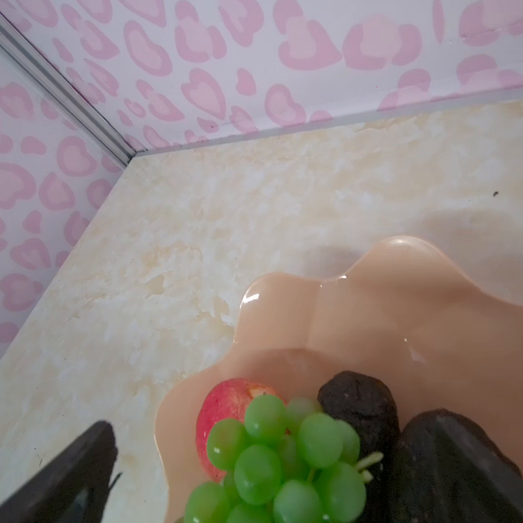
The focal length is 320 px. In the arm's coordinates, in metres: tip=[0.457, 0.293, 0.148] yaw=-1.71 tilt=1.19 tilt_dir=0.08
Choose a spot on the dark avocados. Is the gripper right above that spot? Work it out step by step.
Dark avocados: at (358, 414)
Going straight down, the gripper lands at: (325, 459)
Gap right in the image ≈ 0.007 m
Gap up in the image ≈ 0.021 m
Image right, in the arm's axes = (cos(yaw), sin(yaw)) = (cos(-1.71), sin(-1.71)) = (-0.139, -0.990)
Image up, in the arm's axes = (-sin(yaw), cos(yaw)) = (0.990, -0.139)
Move = gap right · image right + gap up · image up = 0.007 · (-0.139, -0.990) + 0.021 · (0.990, -0.139) = (0.020, -0.010) m
Target = tip + move = (0.457, 0.293) + (0.020, -0.010) = (0.477, 0.283) m
Distance to move = √(0.020² + (-0.010)²) = 0.022 m
Lined up (within 0.02 m)? 0.022 ≥ 0.02, so no
